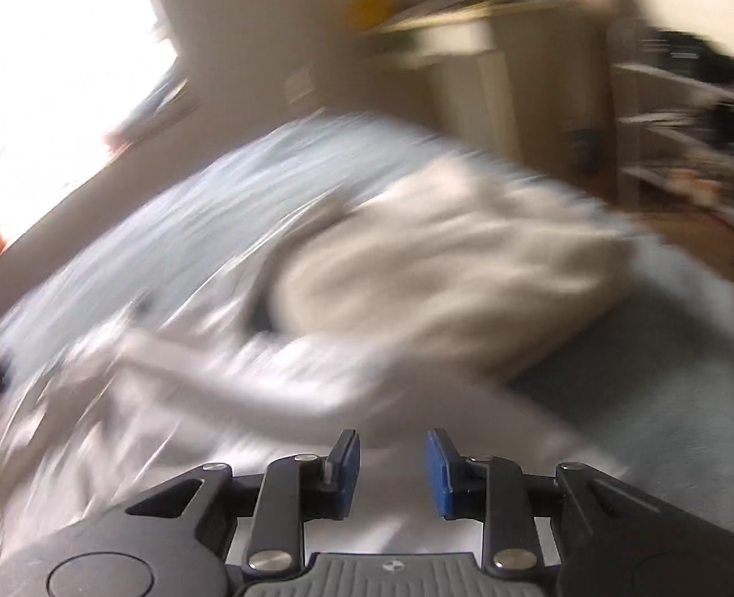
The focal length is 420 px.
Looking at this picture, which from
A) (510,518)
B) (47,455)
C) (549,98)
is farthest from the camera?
(549,98)

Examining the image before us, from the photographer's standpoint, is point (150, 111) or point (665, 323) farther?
point (150, 111)

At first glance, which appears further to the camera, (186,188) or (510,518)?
(186,188)

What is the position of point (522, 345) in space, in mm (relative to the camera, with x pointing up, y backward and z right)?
(-27, -235, 92)

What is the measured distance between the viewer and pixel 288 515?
0.07 m

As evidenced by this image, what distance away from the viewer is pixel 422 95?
1.48m

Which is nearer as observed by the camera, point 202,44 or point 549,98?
point 549,98

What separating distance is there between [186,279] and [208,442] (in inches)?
12.39

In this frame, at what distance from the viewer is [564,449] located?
0.661 feet

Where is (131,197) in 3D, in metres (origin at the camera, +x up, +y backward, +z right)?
(0.437, -1.520, -0.983)

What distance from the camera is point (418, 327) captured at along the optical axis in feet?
0.79

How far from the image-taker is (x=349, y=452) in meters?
0.11

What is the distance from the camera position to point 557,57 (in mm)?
1002

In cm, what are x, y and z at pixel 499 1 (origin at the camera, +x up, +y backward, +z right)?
(82.5, -89.8, 33.8)

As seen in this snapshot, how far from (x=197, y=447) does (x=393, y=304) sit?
16.7cm

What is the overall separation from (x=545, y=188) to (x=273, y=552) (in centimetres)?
36.0

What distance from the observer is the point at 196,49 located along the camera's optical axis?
4.402ft

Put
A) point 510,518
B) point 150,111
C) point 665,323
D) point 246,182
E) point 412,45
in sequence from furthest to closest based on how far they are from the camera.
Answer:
point 150,111
point 412,45
point 246,182
point 665,323
point 510,518

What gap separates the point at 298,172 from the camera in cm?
67.8

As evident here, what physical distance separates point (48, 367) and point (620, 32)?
1478 millimetres

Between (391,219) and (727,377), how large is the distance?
270 mm

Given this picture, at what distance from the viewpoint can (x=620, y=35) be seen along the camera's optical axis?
846mm

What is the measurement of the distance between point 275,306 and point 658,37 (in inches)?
40.30
